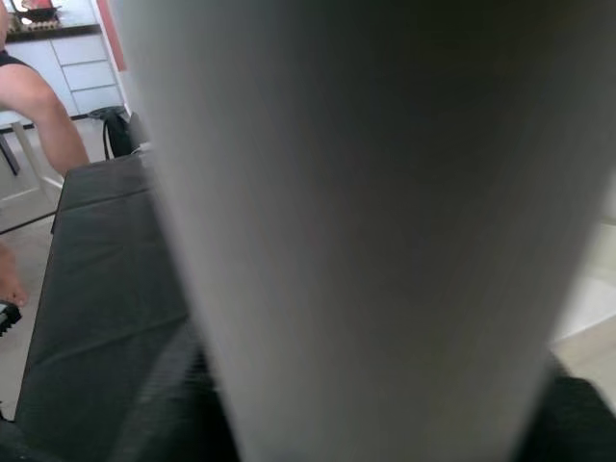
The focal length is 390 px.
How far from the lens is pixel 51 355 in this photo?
318 millimetres

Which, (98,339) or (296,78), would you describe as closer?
(296,78)

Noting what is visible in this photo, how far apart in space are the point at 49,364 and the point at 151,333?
78 mm

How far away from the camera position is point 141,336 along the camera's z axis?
0.331 meters

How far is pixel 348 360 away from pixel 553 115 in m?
0.038

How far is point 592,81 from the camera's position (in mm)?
39

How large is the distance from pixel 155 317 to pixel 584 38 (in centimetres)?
36.6

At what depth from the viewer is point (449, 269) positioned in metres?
0.046

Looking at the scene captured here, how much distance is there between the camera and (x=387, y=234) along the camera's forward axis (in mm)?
45

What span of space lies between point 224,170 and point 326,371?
0.031 metres

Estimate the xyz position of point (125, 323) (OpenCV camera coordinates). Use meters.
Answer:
(-0.161, 0.086, 0.344)

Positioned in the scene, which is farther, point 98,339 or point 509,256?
point 98,339

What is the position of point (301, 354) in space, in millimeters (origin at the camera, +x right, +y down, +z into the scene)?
(-1, 18, 55)

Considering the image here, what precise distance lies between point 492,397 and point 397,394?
0.015 meters

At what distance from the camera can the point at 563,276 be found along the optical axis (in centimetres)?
5.1

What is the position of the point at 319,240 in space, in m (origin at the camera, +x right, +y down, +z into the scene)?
(0.001, 0.002, 0.047)

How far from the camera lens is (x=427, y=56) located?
37 mm

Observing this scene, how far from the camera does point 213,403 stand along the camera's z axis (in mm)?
63

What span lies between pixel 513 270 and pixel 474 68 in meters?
0.025

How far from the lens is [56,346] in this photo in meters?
0.325
